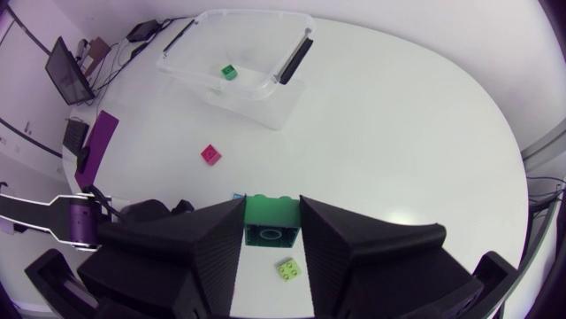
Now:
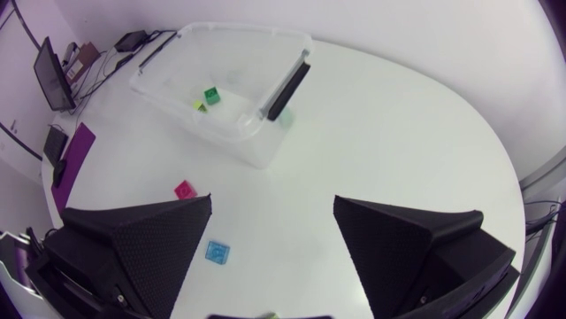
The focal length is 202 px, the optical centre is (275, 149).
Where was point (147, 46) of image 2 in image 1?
[161, 34]
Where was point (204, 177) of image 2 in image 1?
[225, 141]
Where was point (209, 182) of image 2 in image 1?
[230, 144]
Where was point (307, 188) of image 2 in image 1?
[316, 145]
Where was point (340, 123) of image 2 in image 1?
[344, 90]
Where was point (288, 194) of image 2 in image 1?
[300, 150]
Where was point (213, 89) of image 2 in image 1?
[230, 67]
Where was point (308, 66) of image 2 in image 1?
[311, 41]
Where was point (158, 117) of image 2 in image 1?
[180, 95]
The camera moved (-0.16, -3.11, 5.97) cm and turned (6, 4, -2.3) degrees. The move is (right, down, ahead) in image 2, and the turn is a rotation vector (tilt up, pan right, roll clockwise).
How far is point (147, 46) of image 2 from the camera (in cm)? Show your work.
Same point in image 1: (161, 34)
Lens distortion: too large to triangulate
Estimated depth ≈ 71.4 cm
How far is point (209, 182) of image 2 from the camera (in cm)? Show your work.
Same point in image 1: (230, 144)
Lens distortion: small
Without the rotation = (230, 144) rotated by (-6, -4, 2.3) degrees = (215, 163)
Disparity in y = 163 - 182 = -19 px
Pixels from centre = 163 - 149 = 14 px
Depth = (focal length · move down - pixels from centre · move ahead) / disparity = (202 · (-3.11) - 14 · 5.97) / (-19) = (-628.22 - 83.58) / (-19) = -711.8 / (-19) = 37.5 cm
